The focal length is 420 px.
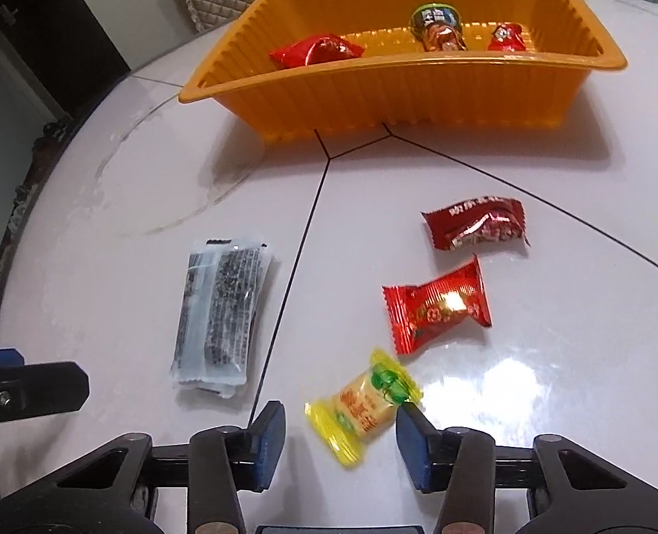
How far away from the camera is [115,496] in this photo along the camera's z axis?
2.31 inches

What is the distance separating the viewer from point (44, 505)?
2.02 inches

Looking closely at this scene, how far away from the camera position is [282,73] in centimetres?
22.8

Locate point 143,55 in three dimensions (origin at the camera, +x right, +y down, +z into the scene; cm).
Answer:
(-63.6, -74.1, 121.7)

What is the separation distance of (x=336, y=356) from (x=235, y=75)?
225 mm

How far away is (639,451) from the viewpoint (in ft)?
0.430

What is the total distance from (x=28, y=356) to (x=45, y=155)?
265.6 cm

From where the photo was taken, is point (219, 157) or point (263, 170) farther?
point (219, 157)

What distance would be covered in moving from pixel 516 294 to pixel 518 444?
7.2 cm

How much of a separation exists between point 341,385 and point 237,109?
0.197m

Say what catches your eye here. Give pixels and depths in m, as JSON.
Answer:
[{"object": "counter", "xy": [622, 372], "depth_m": 0.152}, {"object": "red candy", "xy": [439, 304], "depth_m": 0.179}, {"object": "dark red packet", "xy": [476, 223], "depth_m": 0.197}, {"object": "yellow candy", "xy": [363, 406], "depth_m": 0.167}, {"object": "orange tray", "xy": [397, 91], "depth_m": 0.240}]

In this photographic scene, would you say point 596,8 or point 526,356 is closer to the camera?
point 526,356

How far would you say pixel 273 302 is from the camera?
8.95 inches

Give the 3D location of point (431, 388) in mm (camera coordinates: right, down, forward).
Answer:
(45, 53, 177)

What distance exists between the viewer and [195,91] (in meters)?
0.251

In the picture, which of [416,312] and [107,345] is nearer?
[416,312]

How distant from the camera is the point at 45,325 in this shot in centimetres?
28.4

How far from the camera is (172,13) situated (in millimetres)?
1134
